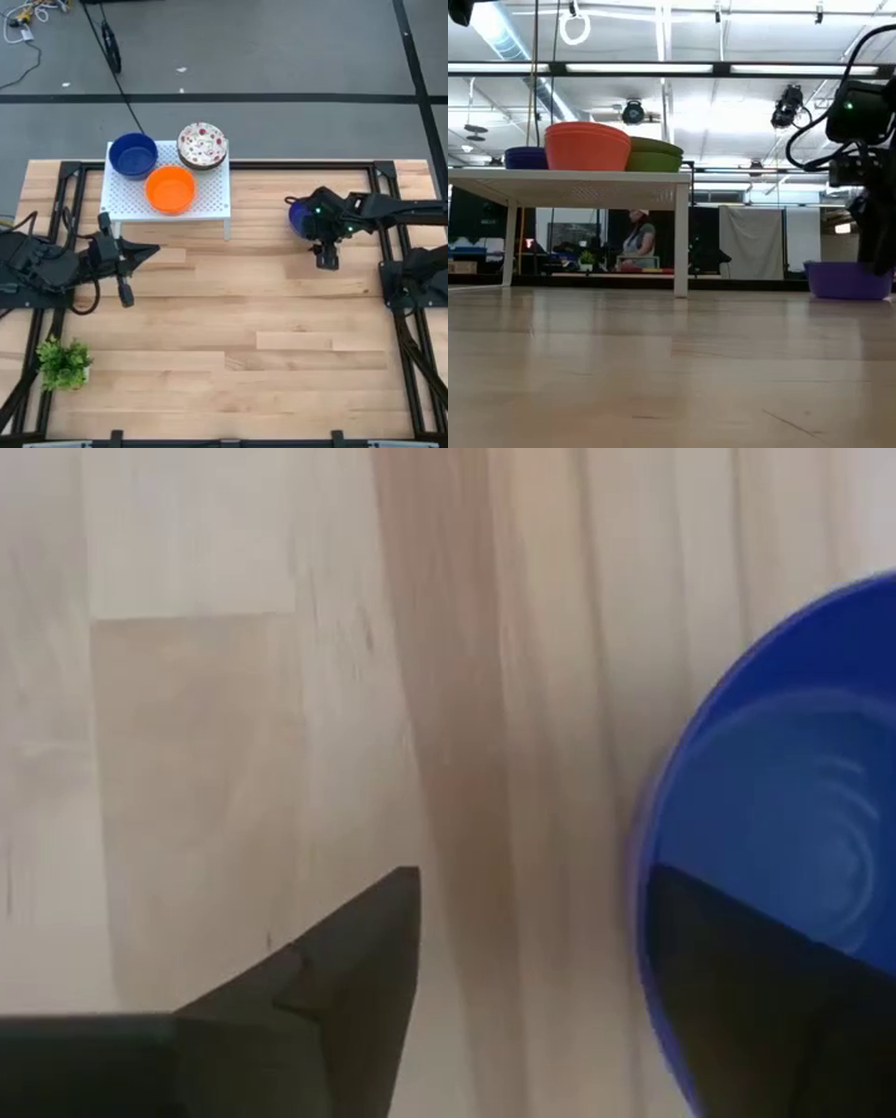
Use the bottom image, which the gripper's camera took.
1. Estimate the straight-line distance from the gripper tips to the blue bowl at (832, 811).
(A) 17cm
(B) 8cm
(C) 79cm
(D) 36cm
(B) 8cm
